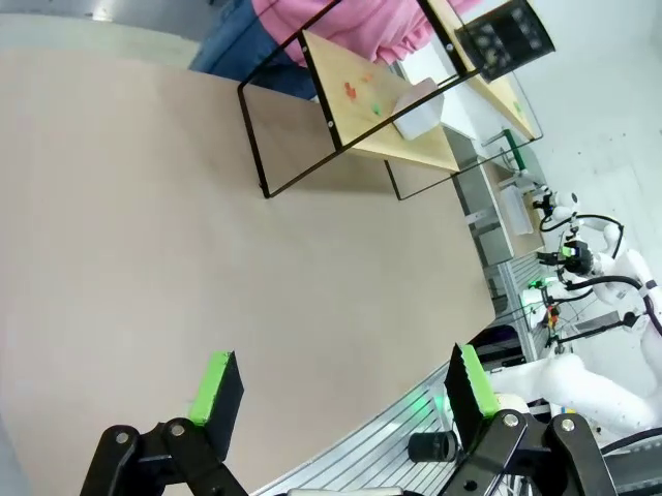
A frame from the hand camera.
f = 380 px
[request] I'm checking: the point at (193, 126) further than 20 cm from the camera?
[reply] yes
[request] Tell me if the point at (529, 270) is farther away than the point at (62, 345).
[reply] yes
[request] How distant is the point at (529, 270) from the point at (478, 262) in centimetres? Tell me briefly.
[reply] ~140.5 cm
